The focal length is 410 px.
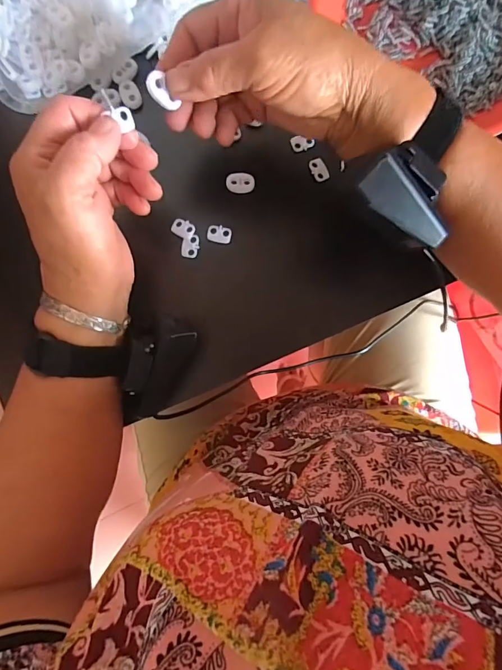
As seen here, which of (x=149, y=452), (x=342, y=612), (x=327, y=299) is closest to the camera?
(x=342, y=612)

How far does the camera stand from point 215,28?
0.233 m

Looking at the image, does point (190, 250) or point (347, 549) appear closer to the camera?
point (347, 549)

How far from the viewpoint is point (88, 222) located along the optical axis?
0.719 feet

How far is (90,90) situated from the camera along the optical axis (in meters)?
0.324

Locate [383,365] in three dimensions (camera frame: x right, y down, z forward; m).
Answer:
(0.162, 0.037, 0.497)

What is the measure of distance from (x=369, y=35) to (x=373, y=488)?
0.350 metres

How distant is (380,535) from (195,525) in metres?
0.100

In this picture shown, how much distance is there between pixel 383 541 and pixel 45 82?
37.4 centimetres

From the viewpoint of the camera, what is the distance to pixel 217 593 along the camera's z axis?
196 mm

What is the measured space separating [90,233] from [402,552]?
0.736 ft

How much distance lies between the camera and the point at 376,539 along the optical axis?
0.639 ft

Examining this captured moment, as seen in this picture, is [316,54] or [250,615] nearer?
[250,615]

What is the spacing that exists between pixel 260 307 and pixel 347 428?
17.8 cm

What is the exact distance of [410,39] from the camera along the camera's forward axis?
333 millimetres

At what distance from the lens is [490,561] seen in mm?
168

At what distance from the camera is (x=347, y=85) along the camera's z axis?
0.729ft

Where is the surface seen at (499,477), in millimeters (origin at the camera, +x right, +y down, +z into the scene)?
(132, 76, 216)

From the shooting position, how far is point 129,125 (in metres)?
0.232

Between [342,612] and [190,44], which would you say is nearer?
[342,612]

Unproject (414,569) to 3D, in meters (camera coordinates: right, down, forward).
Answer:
(0.073, 0.105, 0.182)

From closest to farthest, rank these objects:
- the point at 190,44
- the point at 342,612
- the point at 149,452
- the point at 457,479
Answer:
the point at 342,612 → the point at 457,479 → the point at 190,44 → the point at 149,452

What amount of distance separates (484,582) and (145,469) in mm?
399
